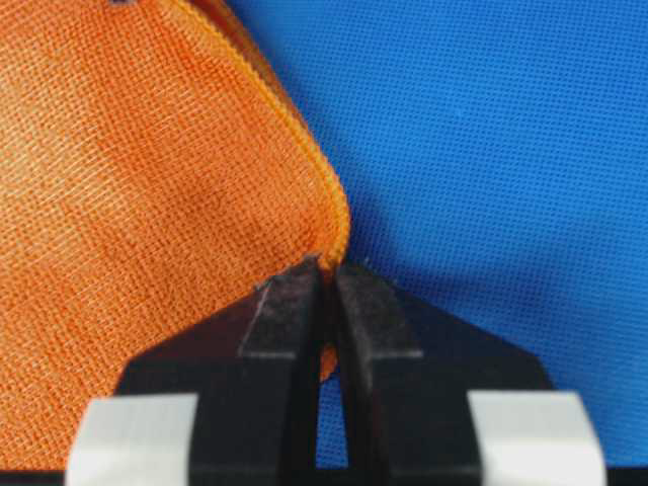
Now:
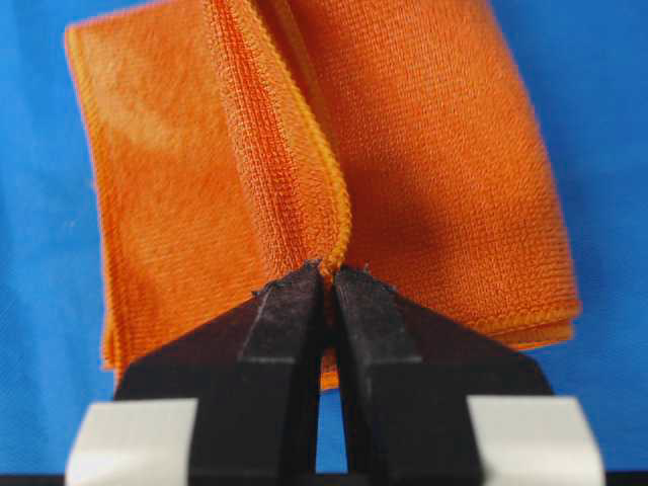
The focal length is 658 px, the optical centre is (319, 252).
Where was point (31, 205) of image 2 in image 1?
out of view
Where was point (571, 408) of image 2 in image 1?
on the gripper
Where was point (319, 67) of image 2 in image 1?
out of view
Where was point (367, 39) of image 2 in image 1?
out of view
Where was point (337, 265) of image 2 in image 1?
moved
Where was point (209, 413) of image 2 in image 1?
on the gripper
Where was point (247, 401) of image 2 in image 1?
on the gripper
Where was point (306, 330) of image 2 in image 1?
on the gripper
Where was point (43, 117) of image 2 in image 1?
out of view
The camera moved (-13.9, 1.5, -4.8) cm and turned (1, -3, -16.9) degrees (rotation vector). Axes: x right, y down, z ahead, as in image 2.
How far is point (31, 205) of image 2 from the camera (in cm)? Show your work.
Same point in image 1: out of view, so can't triangulate
Depth: about 24.1 cm
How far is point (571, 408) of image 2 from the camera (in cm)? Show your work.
Same point in image 1: it moves with the camera, so can't triangulate
Depth: about 7.7 cm
